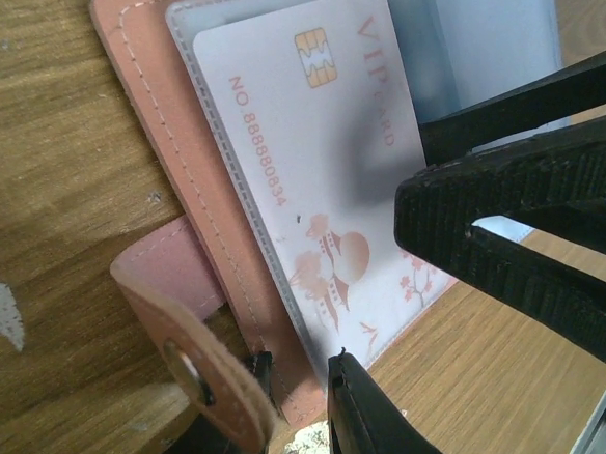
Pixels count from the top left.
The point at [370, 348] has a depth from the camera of 10.7 cm.
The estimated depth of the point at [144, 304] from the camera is 6.6 cm.
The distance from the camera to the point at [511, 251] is 7.9 cm.
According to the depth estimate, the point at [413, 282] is 11.6 cm from the camera.
